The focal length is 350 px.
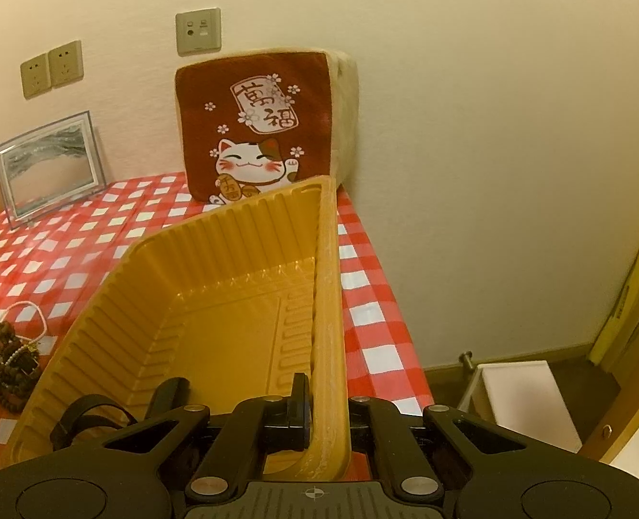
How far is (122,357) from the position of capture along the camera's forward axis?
229 millimetres

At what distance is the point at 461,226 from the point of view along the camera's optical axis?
83.3 cm

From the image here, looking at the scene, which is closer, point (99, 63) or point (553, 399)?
point (99, 63)

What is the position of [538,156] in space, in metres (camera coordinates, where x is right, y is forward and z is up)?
(0.544, 0.747, 0.272)

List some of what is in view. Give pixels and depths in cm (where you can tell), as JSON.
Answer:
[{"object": "lucky cat", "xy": [251, 165], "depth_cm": 48.4}, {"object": "black strap", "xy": [84, 418], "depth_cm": 15.7}, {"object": "yellow plastic tray", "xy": [219, 310], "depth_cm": 28.4}, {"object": "beads", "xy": [3, 353]}, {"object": "white box", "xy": [525, 396], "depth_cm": 71.1}]

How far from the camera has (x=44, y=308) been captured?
32.3 cm

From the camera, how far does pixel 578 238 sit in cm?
88.8

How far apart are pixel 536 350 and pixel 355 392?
1.217 metres

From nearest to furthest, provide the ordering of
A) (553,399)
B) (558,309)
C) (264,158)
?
(264,158) → (553,399) → (558,309)

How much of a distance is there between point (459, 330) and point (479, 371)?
0.233m

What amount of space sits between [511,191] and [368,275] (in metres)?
0.637

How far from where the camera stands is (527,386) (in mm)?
736

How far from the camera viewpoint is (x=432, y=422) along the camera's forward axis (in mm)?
78

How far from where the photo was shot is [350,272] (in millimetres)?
368

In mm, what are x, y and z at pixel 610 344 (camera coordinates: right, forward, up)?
(1219, 1090, -313)

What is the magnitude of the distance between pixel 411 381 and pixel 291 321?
0.099 meters

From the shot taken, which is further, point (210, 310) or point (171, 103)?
point (171, 103)

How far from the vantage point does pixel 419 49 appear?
23.86 inches
